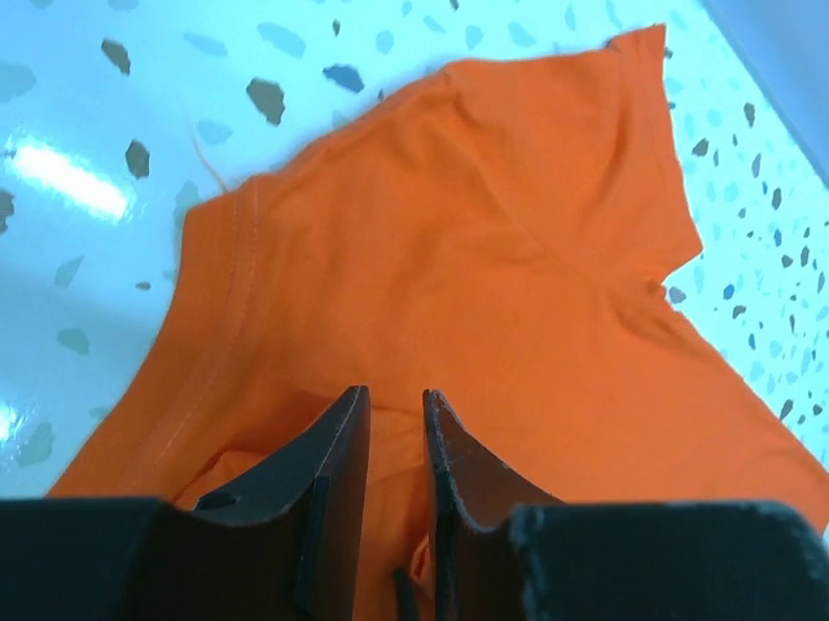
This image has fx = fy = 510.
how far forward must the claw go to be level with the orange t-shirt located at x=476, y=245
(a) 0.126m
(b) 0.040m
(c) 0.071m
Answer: (a) 0.126m
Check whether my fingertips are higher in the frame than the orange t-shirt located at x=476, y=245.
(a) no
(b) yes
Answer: (a) no
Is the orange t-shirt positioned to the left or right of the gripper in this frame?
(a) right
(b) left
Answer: (a) right
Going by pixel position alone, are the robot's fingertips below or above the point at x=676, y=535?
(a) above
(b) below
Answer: (a) above
